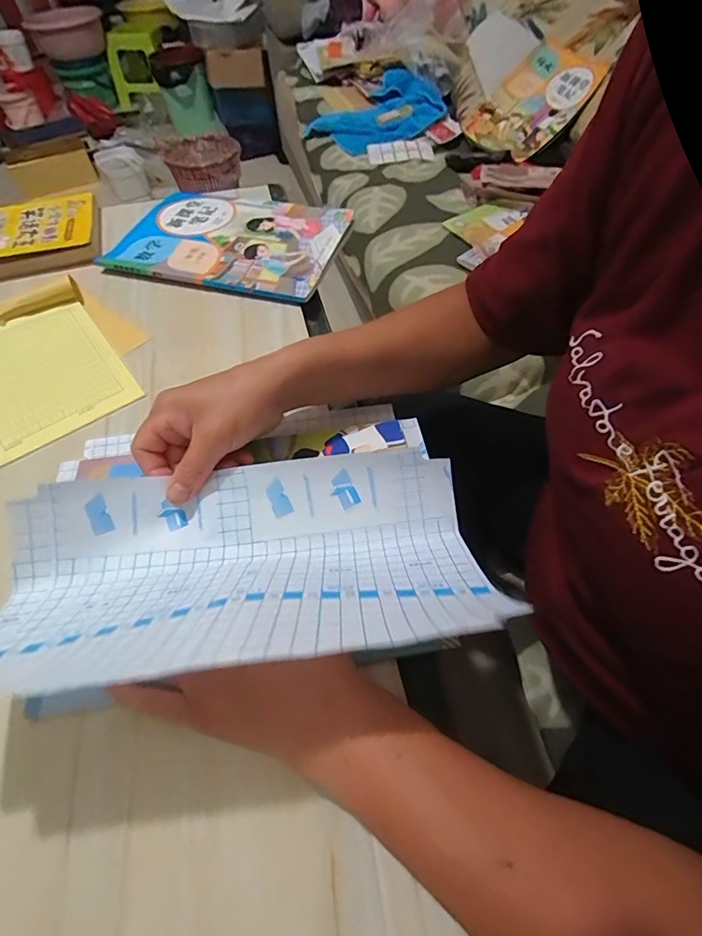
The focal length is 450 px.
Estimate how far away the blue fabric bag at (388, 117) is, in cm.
114.1
